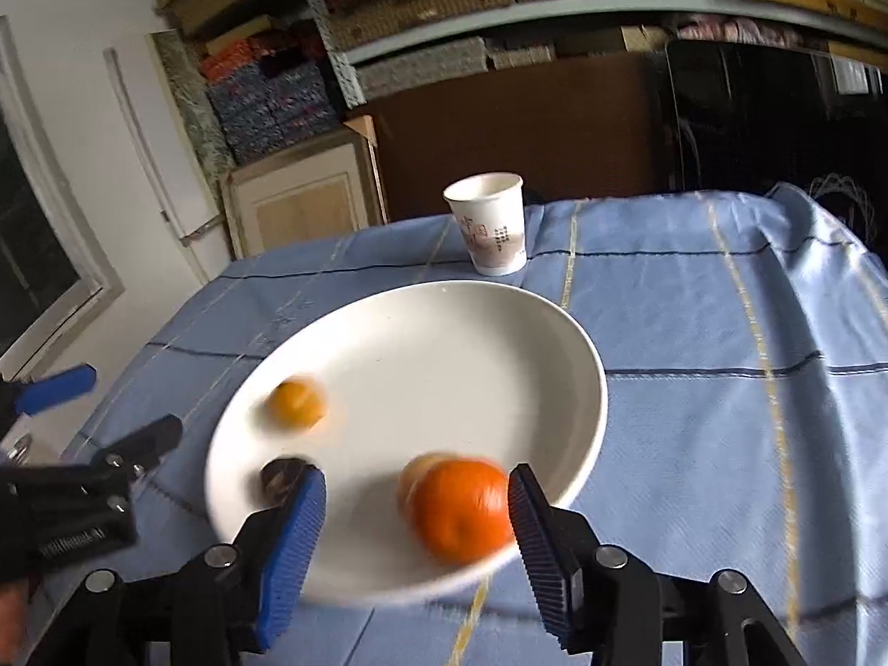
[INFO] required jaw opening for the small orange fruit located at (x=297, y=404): 3.8 cm
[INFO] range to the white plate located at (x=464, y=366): 30.8 cm
